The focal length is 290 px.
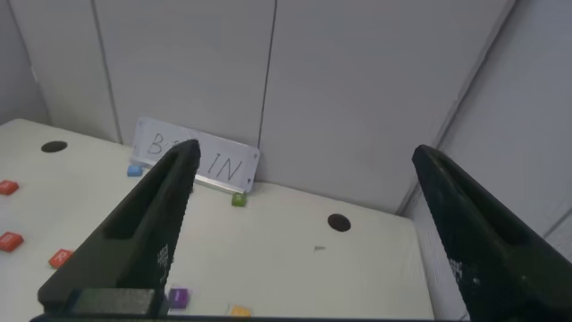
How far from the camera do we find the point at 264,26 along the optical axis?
585 millimetres

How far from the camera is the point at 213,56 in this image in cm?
64.2

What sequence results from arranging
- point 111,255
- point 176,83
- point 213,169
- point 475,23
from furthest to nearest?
point 213,169 > point 176,83 > point 475,23 > point 111,255

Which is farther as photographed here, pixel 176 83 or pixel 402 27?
pixel 176 83

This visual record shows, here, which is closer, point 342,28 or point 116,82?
point 342,28

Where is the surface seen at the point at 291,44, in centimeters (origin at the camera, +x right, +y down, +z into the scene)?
(1.6, -24.6, 59.6)

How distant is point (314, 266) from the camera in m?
0.613

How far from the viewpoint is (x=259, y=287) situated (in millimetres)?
556

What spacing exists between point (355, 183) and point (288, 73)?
0.330 m

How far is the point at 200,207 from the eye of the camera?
0.694m

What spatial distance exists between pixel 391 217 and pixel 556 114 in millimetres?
434

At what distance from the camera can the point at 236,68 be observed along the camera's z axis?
2.119 feet

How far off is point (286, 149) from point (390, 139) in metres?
0.250

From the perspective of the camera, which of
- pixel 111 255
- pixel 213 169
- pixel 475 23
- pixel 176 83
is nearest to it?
pixel 111 255

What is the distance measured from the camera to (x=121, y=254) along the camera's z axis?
0.074 m

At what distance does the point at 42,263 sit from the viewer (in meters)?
0.529

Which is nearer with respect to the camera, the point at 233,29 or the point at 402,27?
the point at 402,27

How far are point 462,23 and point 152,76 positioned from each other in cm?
67.0

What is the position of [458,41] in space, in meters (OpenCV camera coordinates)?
(0.328, -0.230, 0.540)

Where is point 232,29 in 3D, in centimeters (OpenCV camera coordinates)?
(-10.7, -27.9, 60.2)

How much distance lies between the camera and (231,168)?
746 millimetres

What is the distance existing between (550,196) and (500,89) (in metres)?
0.219

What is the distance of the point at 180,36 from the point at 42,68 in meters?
0.472
